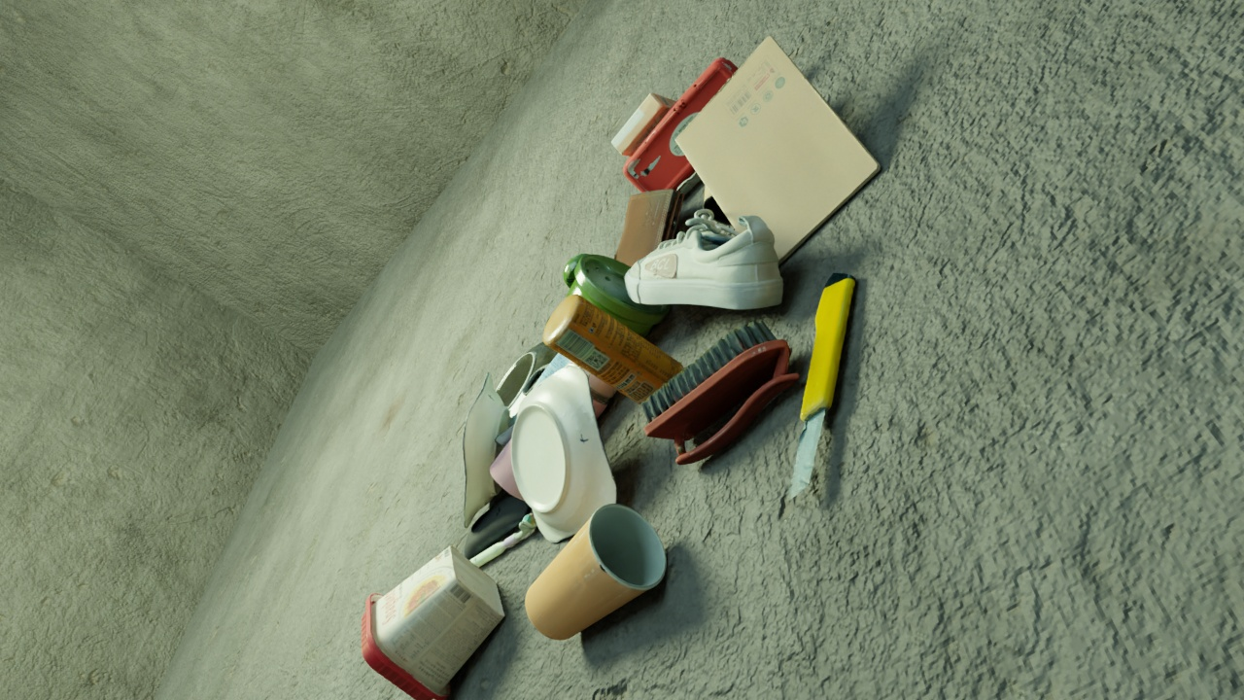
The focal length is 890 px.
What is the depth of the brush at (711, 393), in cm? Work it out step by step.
Edge pixels: (662, 439), (785, 340)
Real size across the line of sight: about 13.6 cm
Size in pixels = sqrt((785 - 662)^2 + (439 - 340)^2) = 158 px
Depth = focal length * real size / size in pixels = 890 * 13.6 / 158 = 76.6 cm
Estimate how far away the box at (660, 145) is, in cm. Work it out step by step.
Edge pixels: (736, 66), (635, 188)
Real size across the line of sight: about 20.4 cm
Size in pixels = sqrt((736 - 635)^2 + (188 - 66)^2) = 158 px
Depth = focal length * real size / size in pixels = 890 * 20.4 / 158 = 114.9 cm
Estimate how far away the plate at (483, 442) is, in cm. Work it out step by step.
Edge pixels: (488, 374), (464, 526)
Real size across the line of sight: about 19.3 cm
Size in pixels = sqrt((488 - 464)^2 + (526 - 374)^2) = 154 px
Depth = focal length * real size / size in pixels = 890 * 19.3 / 154 = 111.5 cm
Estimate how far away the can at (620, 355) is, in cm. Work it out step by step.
Edge pixels: (552, 312), (662, 384)
Real size across the line of sight: about 12.9 cm
Size in pixels = sqrt((662 - 552)^2 + (384 - 312)^2) = 131 px
Depth = focal length * real size / size in pixels = 890 * 12.9 / 131 = 87.6 cm
